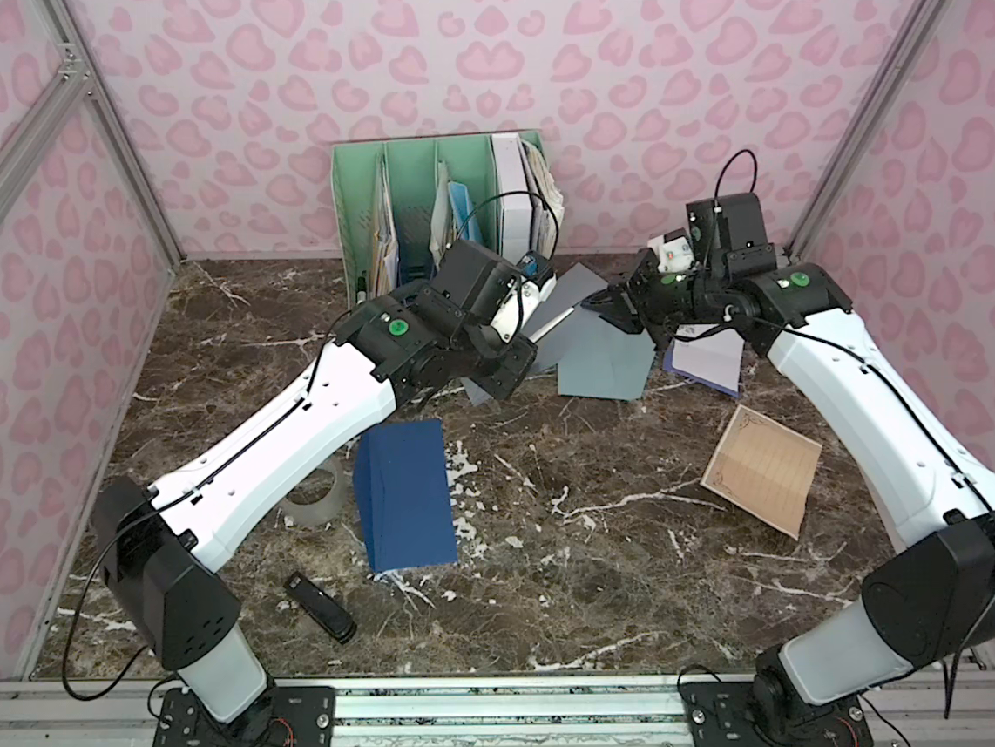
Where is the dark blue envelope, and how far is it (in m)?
(405, 505), 0.921 m
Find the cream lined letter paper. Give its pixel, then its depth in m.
(759, 465), 0.956 m
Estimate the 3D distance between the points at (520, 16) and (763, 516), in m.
0.78
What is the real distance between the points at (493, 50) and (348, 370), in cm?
66.2
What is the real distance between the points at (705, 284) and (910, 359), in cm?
56.5
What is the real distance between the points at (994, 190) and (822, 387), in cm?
54.3
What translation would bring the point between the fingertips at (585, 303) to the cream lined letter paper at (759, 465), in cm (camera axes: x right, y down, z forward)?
28.9, 23.5, 16.5
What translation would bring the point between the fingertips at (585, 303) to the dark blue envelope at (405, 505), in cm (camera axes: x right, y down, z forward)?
-22.7, 28.3, 13.0
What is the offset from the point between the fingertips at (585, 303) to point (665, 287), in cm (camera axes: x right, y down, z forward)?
6.1, -1.7, -11.0
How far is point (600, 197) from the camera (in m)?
1.18
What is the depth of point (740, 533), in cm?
89.3
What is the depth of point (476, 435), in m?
0.99
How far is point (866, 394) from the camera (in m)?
0.49
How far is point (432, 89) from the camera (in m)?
1.03
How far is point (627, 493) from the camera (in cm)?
93.3
